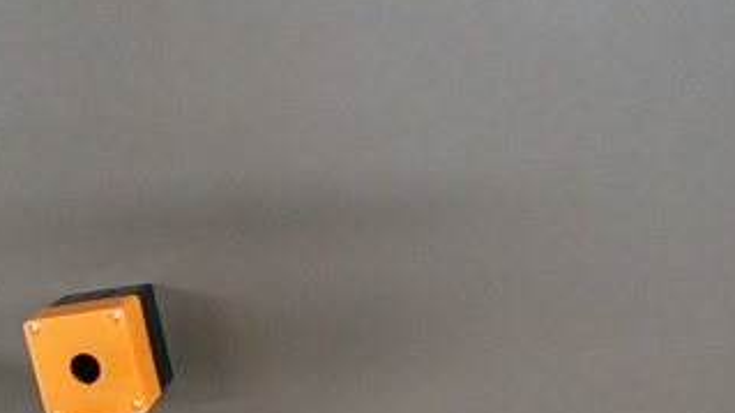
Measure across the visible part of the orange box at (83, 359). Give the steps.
Real size ~ 9.0 cm
Opposite edges: (35, 370), (165, 342)
Apparent size = sqrt((165 - 35)**2 + (370 - 342)**2) = 133 px
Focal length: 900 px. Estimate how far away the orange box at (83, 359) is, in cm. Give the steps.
Distance from the camera = focal length * real size / apparent size = 900 * 9.0 / 133 = 60.9 cm
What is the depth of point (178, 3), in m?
0.618
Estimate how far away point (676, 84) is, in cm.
60.9
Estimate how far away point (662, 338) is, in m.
0.644
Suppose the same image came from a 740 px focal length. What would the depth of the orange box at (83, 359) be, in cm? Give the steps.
Distance from the camera = focal length * real size / apparent size = 740 * 9.0 / 133 = 50.1 cm
